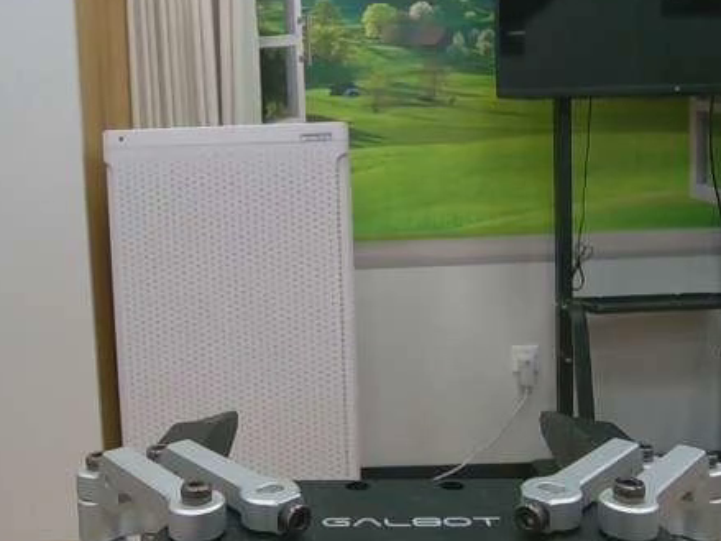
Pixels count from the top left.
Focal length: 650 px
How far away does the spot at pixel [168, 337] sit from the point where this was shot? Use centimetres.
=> 150.0 centimetres
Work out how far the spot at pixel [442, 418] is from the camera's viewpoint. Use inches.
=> 80.4 inches
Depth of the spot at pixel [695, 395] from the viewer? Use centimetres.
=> 202.0 centimetres
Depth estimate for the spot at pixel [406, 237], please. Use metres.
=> 2.000 metres
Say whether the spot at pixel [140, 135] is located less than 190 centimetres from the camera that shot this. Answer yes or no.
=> Yes
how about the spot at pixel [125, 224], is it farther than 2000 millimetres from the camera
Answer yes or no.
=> No
